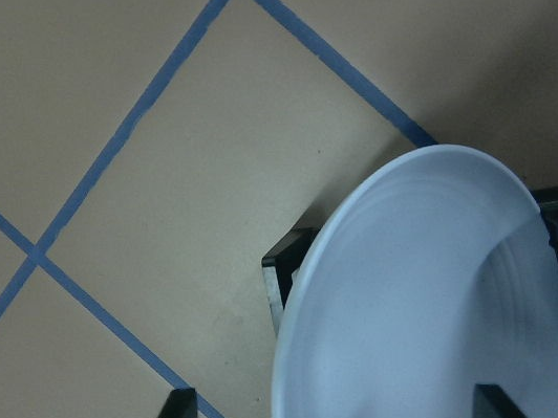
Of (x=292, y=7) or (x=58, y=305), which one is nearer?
(x=292, y=7)

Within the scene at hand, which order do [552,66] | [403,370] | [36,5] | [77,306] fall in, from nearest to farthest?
1. [403,370]
2. [552,66]
3. [36,5]
4. [77,306]

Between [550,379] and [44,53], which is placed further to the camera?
[44,53]

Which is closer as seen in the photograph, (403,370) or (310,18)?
(403,370)

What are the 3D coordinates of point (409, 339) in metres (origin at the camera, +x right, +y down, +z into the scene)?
(0.064, 0.064, 0.234)

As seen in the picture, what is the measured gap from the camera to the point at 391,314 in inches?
8.97

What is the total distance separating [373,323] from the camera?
22.2 cm

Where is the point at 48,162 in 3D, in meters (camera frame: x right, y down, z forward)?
(-0.159, -0.032, 0.343)

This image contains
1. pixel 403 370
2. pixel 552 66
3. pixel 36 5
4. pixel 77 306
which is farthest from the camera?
pixel 77 306

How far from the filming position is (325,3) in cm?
28.9

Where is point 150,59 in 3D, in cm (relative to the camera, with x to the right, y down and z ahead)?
(-8.2, -9.5, 31.6)

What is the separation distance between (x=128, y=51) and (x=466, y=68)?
20.8cm

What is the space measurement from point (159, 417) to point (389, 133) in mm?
217

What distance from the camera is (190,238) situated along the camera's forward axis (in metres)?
0.329

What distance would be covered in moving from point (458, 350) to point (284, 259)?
0.102 metres

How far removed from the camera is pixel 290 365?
0.174 m

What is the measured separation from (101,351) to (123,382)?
2.8 cm

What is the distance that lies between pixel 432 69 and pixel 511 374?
0.574ft

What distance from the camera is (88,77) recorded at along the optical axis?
32.7cm

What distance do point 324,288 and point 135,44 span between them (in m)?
0.212

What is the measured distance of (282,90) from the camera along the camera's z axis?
302 mm

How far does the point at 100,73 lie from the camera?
32.5 centimetres

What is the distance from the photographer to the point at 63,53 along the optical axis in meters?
0.328
